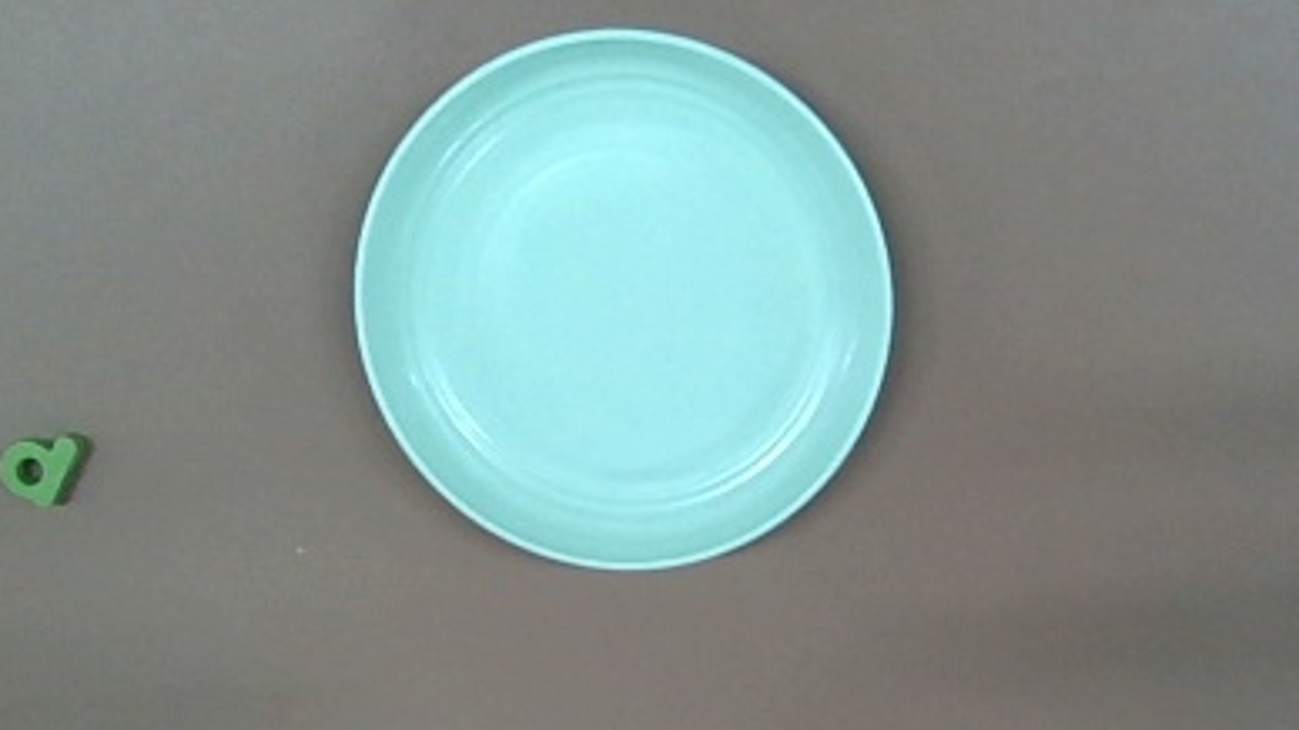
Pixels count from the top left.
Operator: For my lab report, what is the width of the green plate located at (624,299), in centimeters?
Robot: 20.0 cm
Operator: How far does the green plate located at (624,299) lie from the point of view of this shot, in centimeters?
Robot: 49.8 cm
